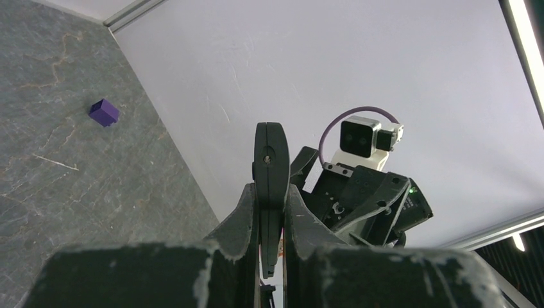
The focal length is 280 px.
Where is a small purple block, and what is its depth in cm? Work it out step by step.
Location: (104, 112)
Edges: (97, 122), (111, 104)
Size in the image = sqrt((111 - 97)**2 + (122 - 104)**2) = 23 px
True size ~ 4.3 cm
Distance from the camera = focal length * true size / size in the image = 280 * 4.3 / 23 = 52.3 cm
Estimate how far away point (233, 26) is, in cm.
75.5
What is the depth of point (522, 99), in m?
0.734
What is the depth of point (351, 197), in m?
0.294
